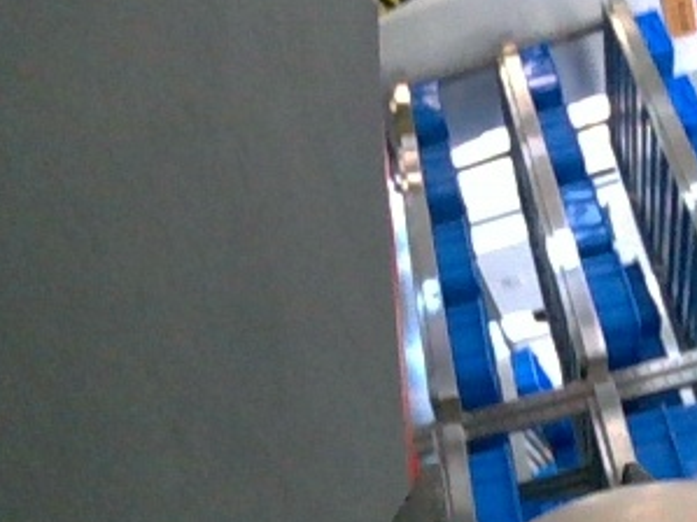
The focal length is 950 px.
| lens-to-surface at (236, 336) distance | 21.3 in |
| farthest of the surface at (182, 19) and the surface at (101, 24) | The surface at (182, 19) |
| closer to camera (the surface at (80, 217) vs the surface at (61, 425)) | The surface at (61, 425) |
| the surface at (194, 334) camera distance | 19.2 in |
